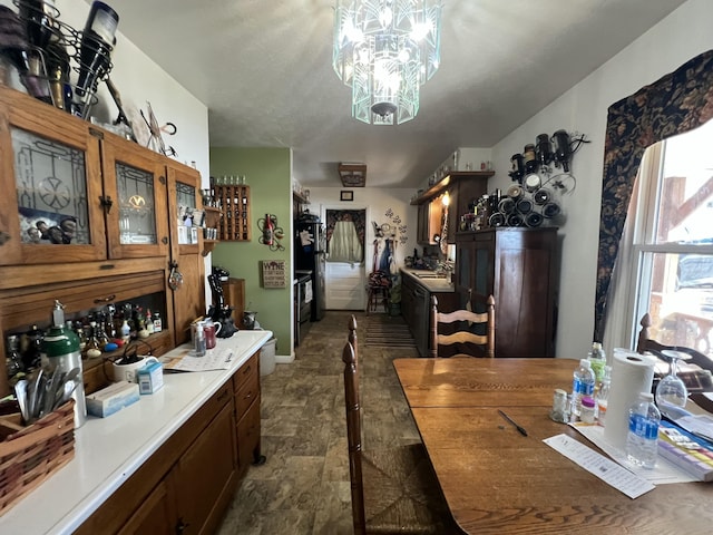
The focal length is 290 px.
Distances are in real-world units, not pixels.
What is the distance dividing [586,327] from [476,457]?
1.75 meters

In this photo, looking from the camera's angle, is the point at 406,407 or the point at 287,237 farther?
the point at 287,237

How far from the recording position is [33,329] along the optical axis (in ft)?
3.26

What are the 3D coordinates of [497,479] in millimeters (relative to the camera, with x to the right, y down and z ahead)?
(389, 585, 800)

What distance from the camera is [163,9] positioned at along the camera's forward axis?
1.41 m

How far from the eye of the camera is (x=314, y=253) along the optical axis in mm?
4961

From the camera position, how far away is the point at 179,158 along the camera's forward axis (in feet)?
6.77

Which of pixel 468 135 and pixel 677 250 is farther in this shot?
pixel 468 135

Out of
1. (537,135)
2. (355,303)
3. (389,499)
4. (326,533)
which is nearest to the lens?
(389,499)

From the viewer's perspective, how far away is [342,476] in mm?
1807

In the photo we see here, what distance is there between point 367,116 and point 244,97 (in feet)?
4.02

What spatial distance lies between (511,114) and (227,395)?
9.91 feet

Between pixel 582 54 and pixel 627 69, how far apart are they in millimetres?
266

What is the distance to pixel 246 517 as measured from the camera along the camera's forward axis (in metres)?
1.54

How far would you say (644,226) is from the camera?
1.72 meters

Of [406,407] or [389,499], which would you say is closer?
[389,499]

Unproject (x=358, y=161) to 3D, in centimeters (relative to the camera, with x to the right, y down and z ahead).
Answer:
(2, -145, 396)

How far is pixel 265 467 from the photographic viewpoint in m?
1.88

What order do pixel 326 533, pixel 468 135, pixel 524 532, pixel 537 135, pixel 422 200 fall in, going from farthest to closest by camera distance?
pixel 422 200
pixel 468 135
pixel 537 135
pixel 326 533
pixel 524 532

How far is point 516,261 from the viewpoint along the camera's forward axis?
91.2 inches

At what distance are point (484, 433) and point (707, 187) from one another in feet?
5.46

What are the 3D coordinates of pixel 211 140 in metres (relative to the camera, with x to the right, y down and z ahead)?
(-1.59, -1.38, 3.17)

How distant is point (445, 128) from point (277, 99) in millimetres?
1584
